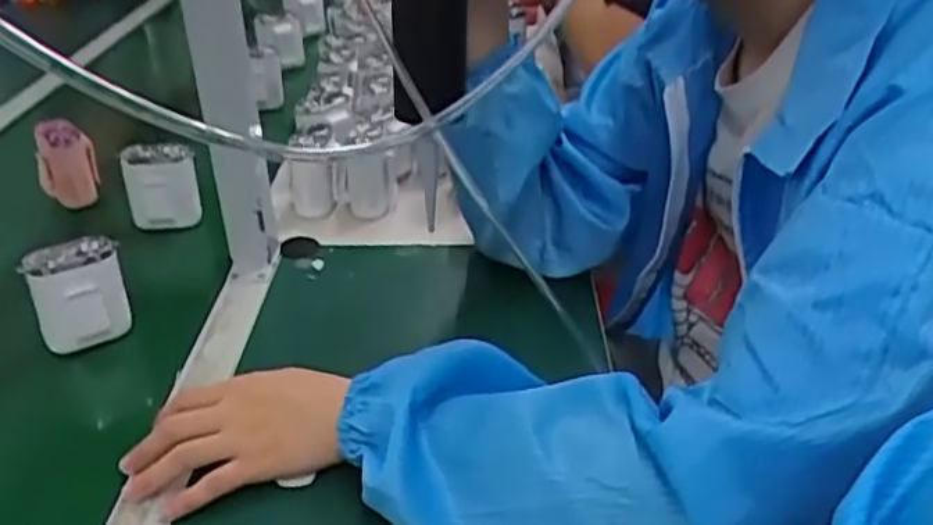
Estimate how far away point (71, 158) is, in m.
0.908
